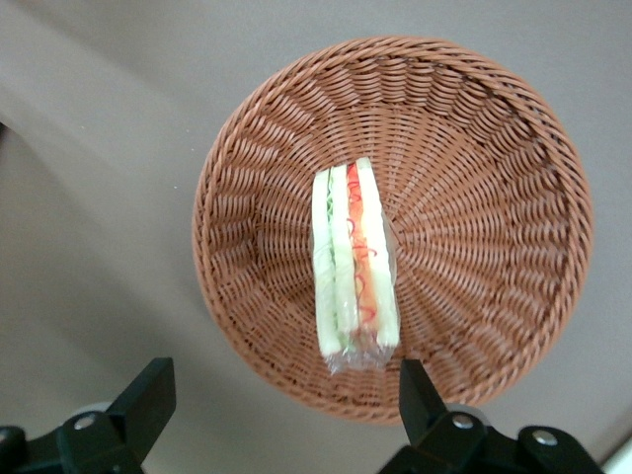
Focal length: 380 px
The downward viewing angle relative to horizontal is 79 deg.
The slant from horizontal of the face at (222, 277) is 59 deg.
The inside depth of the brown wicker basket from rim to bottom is 1.7 inches.
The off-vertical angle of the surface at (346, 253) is 49 deg.
